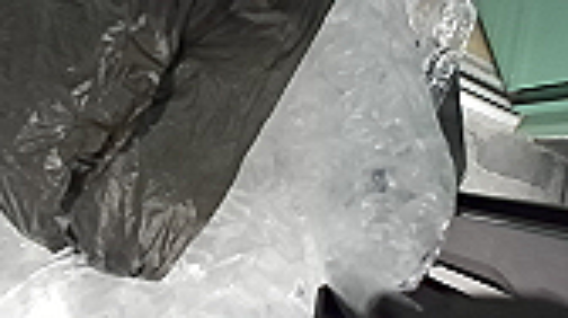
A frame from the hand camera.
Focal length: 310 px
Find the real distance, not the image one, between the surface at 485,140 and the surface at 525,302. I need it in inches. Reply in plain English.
The real-world distance between the surface at 485,140 and the surface at 525,302 is approximately 42.8in.
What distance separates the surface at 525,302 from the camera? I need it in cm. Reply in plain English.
In this image, the depth of the surface at 525,302 is roughly 12.2cm.
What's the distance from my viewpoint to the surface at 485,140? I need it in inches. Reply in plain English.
The z-distance from the camera to the surface at 485,140 is 40.6in.
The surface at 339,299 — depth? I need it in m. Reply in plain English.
Looking through the camera, the surface at 339,299 is about 0.133m away.
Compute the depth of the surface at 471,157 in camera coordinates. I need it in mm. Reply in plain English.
The distance from the camera to the surface at 471,157 is 1026mm.
